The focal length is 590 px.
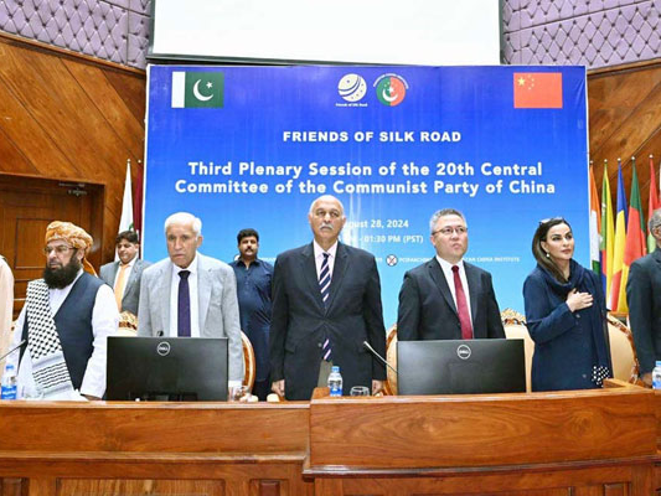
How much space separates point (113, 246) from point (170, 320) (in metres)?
3.31

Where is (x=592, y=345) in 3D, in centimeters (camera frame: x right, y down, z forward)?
(95, 35, 212)

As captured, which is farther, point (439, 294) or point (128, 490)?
point (439, 294)

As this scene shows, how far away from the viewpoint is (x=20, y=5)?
16.3 feet

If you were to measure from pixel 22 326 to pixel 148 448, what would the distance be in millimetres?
1160

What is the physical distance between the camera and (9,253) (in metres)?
5.01

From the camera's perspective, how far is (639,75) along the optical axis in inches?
211

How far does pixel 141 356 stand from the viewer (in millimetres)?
1586

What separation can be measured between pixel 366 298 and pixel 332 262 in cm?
20

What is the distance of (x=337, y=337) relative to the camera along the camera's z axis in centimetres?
233

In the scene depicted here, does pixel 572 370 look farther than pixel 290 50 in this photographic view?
No

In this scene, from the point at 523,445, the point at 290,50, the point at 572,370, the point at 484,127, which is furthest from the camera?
the point at 290,50

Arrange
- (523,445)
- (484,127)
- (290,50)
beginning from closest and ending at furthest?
(523,445), (484,127), (290,50)

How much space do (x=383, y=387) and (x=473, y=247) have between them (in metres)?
2.60

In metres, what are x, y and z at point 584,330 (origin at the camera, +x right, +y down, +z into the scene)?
(0.93, 0.30, 2.13)

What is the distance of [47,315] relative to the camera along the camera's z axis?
7.11 feet

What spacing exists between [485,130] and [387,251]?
1244mm

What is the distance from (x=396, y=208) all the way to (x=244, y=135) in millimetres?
1337

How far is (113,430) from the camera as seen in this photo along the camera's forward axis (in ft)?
4.37

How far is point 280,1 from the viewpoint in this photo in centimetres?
567

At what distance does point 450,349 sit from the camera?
1.52 meters

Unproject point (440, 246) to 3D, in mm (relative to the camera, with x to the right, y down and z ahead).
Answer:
(450, -8, 2394)

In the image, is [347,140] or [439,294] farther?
[347,140]
